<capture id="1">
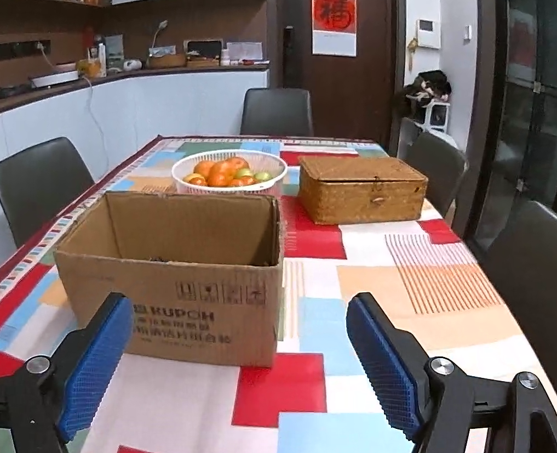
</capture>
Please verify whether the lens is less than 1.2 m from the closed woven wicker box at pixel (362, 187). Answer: yes
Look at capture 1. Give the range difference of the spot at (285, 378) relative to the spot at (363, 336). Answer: Looks like 0.24 m.
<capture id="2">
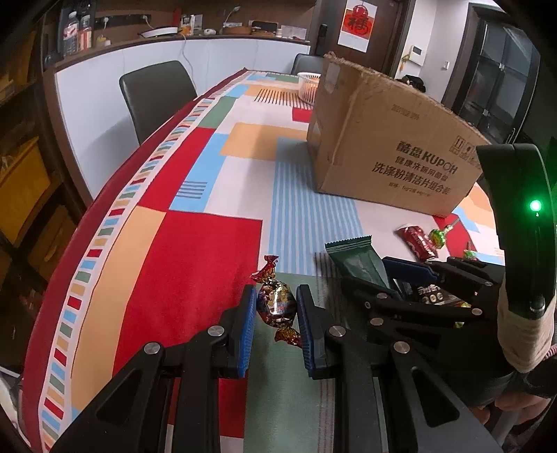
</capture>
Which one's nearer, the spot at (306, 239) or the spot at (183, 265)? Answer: That would be the spot at (183, 265).
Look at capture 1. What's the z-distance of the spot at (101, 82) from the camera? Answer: The depth is 1.53 m.
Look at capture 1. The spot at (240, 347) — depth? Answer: That's 0.34 m.
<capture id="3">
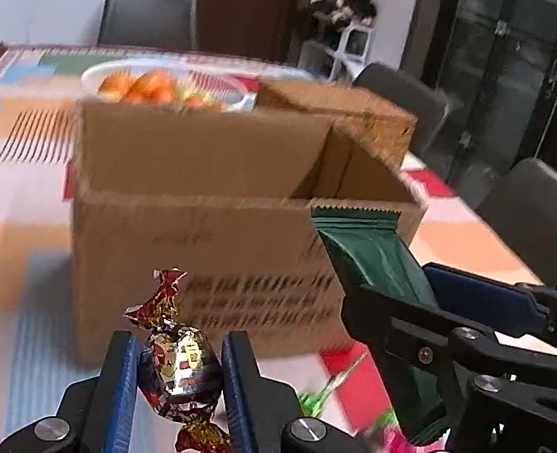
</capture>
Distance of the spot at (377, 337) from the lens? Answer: I'd say 0.14 m.
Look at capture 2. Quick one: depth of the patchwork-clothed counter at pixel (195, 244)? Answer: Somewhere near 0.18 m.
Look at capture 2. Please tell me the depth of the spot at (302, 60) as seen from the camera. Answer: The depth is 1.23 m.
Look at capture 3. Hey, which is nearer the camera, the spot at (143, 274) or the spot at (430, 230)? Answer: the spot at (143, 274)
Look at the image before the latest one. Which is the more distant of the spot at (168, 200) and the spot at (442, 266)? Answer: The spot at (168, 200), I'd say.
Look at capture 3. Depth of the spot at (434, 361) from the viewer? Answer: About 0.12 m from the camera.
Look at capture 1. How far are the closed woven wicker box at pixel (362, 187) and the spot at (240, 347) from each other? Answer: About 0.41 m, straight-line.
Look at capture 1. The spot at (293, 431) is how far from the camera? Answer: It's about 0.29 m away.
